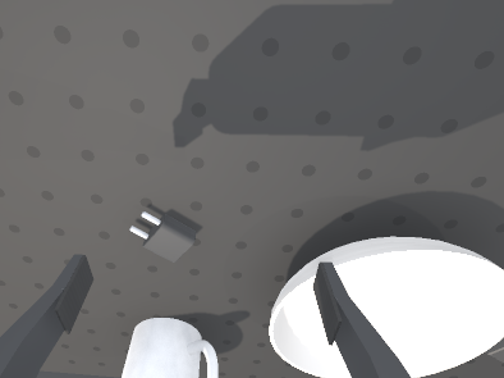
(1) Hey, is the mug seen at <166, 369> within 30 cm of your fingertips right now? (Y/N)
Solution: Y
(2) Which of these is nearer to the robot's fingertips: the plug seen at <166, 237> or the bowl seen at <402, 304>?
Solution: plug
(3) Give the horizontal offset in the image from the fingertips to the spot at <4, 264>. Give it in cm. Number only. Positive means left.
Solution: 19.4
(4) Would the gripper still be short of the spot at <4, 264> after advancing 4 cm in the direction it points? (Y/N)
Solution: Y
